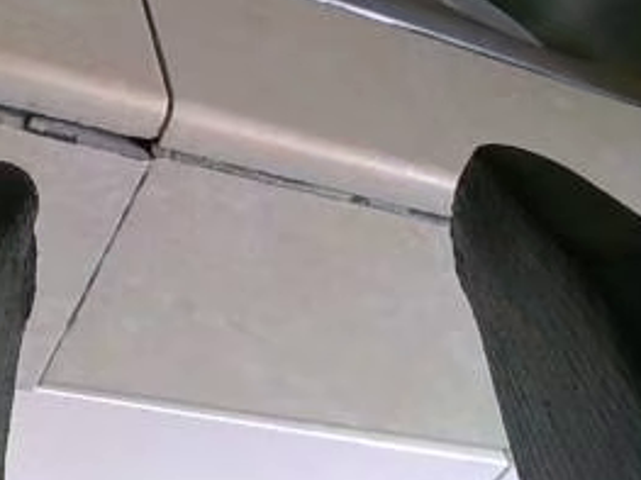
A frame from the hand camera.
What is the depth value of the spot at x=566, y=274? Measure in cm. 8.4 cm
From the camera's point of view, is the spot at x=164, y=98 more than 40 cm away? no
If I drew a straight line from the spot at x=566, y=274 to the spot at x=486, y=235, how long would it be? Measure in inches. 0.8 in
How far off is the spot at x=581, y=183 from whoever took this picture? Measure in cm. 9.5 cm
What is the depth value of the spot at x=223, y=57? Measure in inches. 7.9 in
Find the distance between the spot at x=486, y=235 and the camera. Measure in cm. 10.3 cm
